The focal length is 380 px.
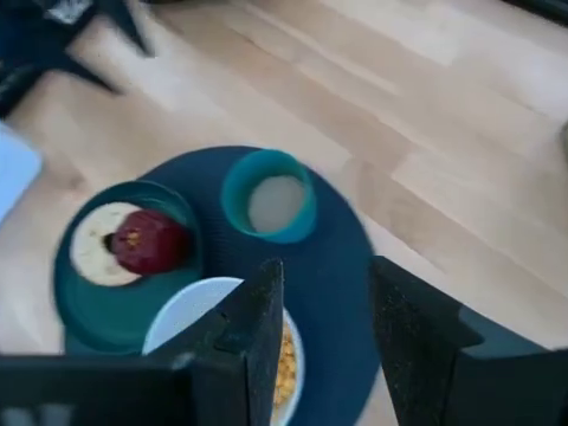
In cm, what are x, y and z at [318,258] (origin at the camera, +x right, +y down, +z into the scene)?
(3.7, 4.8, 40.9)

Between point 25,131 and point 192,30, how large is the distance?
305 millimetres

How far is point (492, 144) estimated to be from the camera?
0.393m

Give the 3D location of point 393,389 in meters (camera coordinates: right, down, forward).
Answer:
(0.025, 0.040, 0.087)

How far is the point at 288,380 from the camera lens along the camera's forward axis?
35.5cm

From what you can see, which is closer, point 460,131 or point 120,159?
point 460,131

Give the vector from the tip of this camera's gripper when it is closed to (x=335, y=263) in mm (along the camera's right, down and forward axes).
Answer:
(43, 34, 294)

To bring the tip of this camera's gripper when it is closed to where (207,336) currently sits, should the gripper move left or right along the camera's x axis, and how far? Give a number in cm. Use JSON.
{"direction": "left", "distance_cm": 2.4}

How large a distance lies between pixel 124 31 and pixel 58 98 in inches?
15.77

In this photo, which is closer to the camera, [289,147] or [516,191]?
[516,191]

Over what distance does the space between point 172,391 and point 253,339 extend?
0.094ft

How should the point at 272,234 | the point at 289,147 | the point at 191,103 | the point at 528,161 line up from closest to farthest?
the point at 272,234
the point at 528,161
the point at 289,147
the point at 191,103

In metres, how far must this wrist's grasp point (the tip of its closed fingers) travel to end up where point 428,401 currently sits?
0.046

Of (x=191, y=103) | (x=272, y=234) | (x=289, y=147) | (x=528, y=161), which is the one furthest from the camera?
(x=191, y=103)

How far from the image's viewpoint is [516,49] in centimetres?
41.2

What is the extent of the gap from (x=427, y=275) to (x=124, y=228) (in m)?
0.307

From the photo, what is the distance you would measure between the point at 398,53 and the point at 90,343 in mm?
497

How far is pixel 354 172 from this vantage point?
0.426 metres

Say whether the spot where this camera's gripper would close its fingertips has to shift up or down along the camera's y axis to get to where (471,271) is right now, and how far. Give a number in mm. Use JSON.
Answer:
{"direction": "down", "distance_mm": 38}

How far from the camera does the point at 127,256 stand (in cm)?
39.2

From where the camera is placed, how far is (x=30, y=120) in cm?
59.6

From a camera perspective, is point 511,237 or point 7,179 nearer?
point 511,237

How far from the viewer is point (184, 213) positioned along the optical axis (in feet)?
1.509

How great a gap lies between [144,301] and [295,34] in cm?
38.1

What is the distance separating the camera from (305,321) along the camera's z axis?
39.6cm

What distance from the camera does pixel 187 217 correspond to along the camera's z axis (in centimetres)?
45.6

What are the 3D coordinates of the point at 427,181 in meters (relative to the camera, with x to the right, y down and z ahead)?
(0.151, -0.033, 0.402)
